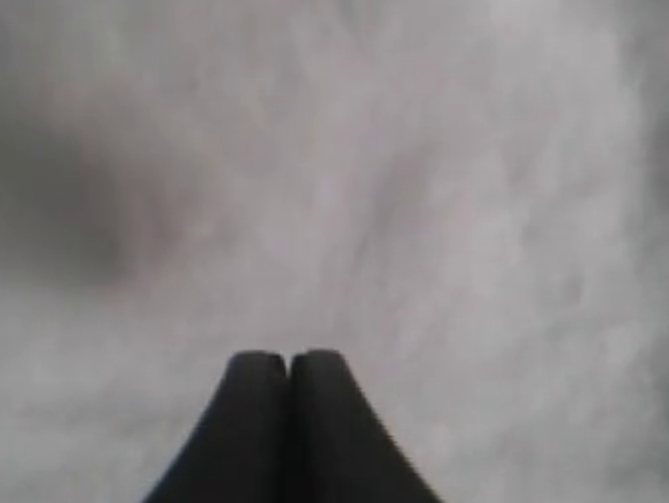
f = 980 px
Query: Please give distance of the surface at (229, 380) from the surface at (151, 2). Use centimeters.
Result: about 6.3 cm
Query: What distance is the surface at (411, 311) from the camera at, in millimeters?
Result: about 159 mm
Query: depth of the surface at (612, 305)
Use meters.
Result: about 0.153 m
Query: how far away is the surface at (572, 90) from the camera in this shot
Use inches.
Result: about 5.5 in
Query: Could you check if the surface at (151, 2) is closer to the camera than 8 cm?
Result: nope
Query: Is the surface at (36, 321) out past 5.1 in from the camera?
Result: yep
